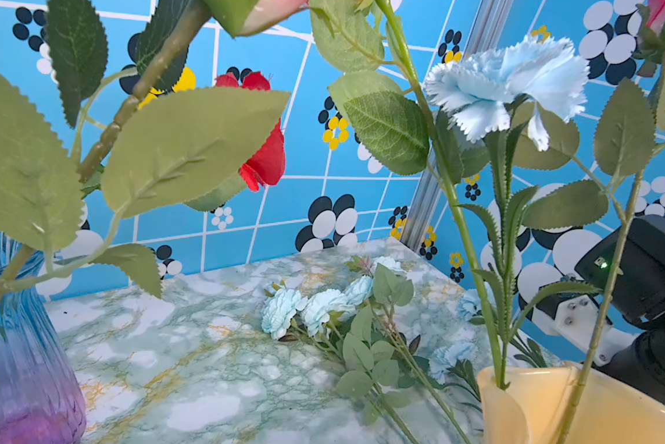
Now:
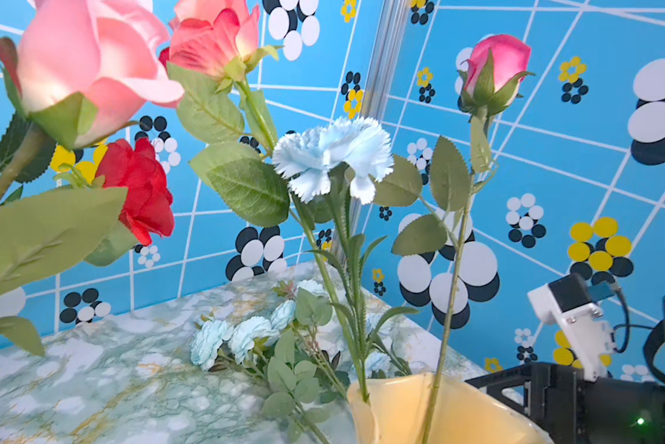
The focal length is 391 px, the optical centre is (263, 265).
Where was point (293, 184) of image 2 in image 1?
[458, 118]
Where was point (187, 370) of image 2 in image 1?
[257, 337]
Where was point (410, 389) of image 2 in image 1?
[553, 383]
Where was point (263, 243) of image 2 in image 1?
[336, 215]
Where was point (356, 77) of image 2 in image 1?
[456, 37]
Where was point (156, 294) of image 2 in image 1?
[226, 258]
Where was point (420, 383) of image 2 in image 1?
[564, 378]
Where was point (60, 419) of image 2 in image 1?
[135, 371]
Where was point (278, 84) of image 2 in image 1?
hidden
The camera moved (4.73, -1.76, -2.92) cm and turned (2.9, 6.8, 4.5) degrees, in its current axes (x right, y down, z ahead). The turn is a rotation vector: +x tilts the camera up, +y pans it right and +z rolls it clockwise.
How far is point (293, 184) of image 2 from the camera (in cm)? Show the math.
In image 1: (458, 118)
Lens distortion: small, but non-square pixels can throw off triangulation
Depth by eye ≈ 22.6 cm
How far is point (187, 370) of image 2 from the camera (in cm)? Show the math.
In image 1: (257, 337)
Lens distortion: small
Without the rotation = (257, 337) rotated by (-2.9, -6.8, -4.5) degrees = (217, 360)
Shift in x = 217 - 187 = 30 px
Pixels from centre = 217 - 263 = -46 px
Depth = (focal length * move right - pixels from centre * move ahead) / shift = (391 * 4.73 - (-46) * (-2.92)) / 30 = (1849.43 - 134.32) / 30 = 1715.11 / 30 = 57.2 cm
